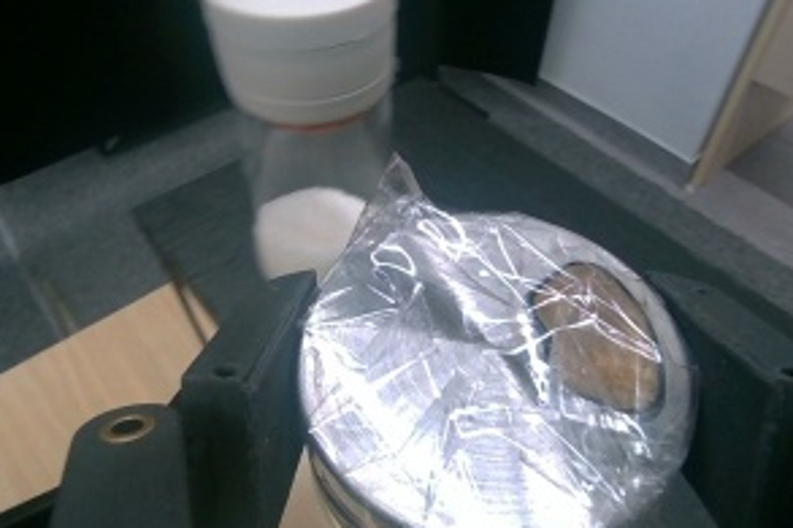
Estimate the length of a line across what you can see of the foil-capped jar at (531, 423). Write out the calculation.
Physical size ≈ 5.5 cm
Edges: (305, 326), (668, 482)
Size in pixels = sqrt((668 - 305)^2 + (482 - 326)^2) = 395 px
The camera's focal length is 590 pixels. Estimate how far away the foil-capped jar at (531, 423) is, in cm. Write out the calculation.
Depth = focal length * physical size / size in pixels = 590 * 5.5 / 395 = 8.2 cm
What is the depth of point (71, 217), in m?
1.49
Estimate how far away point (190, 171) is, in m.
1.63
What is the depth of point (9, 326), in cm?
127.5
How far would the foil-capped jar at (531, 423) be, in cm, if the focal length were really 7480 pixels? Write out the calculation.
Depth = focal length * physical size / size in pixels = 7480 * 5.5 / 395 = 104.2 cm
